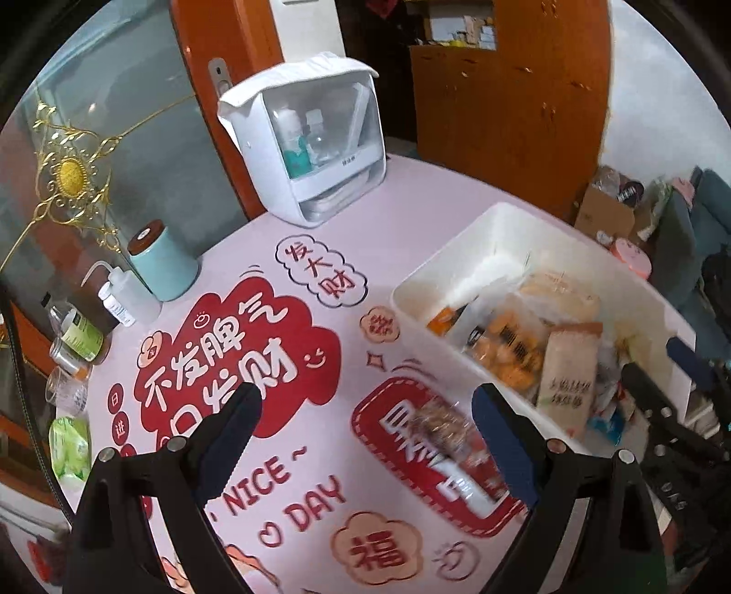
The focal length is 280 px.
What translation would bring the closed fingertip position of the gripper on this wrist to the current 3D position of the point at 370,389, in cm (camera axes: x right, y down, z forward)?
(0.9, 5.7, 18.3)

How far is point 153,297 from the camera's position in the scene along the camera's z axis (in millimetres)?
444

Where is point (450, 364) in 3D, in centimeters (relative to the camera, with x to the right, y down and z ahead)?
(8.1, 5.1, 25.0)

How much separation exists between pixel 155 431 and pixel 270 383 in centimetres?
21.2

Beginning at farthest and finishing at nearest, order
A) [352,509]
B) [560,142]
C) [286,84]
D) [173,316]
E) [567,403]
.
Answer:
[560,142] > [173,316] > [286,84] > [352,509] > [567,403]

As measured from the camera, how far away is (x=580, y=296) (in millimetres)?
278

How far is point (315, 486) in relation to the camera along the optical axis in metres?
0.252

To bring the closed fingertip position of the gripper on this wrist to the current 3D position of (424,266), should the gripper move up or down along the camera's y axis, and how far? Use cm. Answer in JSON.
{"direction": "up", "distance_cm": 8.2}

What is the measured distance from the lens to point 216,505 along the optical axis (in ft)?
0.787

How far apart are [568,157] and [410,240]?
5.151 ft

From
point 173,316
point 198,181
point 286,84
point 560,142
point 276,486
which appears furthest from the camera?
point 560,142

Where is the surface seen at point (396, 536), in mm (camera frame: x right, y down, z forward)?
(32, 222, 209)

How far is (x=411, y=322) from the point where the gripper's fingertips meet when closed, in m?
0.137

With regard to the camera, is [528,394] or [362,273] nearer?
[528,394]

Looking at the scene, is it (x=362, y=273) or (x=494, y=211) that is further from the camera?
(x=362, y=273)

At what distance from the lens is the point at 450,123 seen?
1.657 metres

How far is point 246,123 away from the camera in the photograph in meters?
0.349

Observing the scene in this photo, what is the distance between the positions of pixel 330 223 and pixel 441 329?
1.050 feet

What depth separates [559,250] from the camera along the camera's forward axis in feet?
1.042

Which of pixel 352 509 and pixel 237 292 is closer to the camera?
pixel 352 509

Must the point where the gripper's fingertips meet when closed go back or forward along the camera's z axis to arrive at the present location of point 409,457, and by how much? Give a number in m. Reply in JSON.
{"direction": "forward", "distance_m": 0.130}

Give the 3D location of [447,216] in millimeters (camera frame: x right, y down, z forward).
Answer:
(156, -175, 489)

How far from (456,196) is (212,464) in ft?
1.941

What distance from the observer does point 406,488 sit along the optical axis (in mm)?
240

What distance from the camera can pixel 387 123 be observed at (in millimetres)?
2611

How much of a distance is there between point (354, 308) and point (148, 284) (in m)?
0.405

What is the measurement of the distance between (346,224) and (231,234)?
0.900 feet
